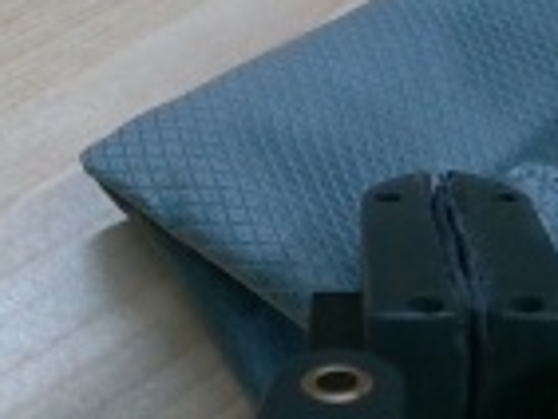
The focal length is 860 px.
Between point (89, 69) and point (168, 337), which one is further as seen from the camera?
point (89, 69)

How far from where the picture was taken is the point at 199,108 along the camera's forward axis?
139mm

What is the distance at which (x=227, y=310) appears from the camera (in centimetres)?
15.0

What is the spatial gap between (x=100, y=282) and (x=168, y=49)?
0.179ft

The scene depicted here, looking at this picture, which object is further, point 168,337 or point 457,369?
point 168,337

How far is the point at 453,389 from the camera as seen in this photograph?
0.078 metres

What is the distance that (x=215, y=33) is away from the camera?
188 mm

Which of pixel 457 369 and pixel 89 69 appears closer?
pixel 457 369

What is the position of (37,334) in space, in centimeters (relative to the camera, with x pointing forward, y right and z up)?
(15.1, -4.1, -2.1)

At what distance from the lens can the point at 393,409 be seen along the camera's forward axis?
0.067m

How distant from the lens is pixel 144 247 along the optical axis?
16.2 centimetres

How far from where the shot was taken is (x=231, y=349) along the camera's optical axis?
149 mm

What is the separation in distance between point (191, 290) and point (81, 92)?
49 millimetres

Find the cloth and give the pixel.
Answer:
(405, 69)

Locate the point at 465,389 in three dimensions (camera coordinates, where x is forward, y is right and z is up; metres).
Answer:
(0.079, 0.017, -0.017)

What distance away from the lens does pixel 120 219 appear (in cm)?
16.4
